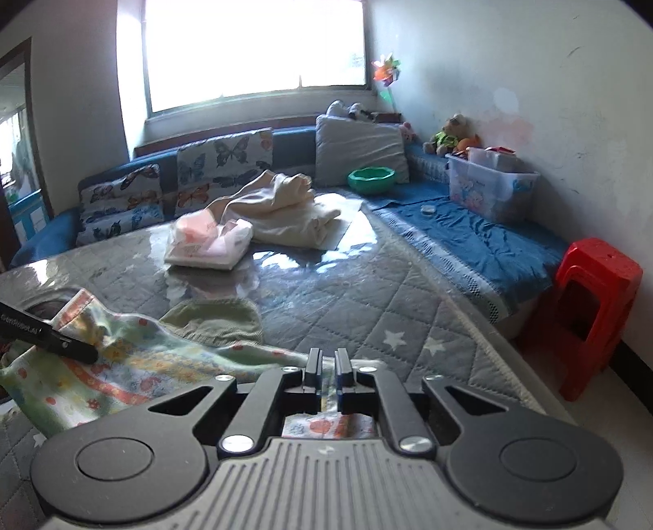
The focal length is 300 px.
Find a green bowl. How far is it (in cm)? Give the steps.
Location: (368, 181)
Endpoints: (347, 181), (394, 180)
Span in the image = sqrt((394 - 347)^2 + (181 - 180)^2) = 47 px
True span: about 26.2 cm
Distance from the camera = focal length * true span / span in the image = 300 * 26.2 / 47 = 167.2 cm
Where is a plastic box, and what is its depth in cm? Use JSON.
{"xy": [497, 195], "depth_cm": 118.0}
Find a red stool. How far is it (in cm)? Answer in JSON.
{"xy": [579, 319], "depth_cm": 86.3}
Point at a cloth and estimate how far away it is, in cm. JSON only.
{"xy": [284, 214], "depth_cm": 48.2}
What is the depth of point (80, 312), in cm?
21.3
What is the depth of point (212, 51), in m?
1.984
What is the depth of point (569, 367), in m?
0.863
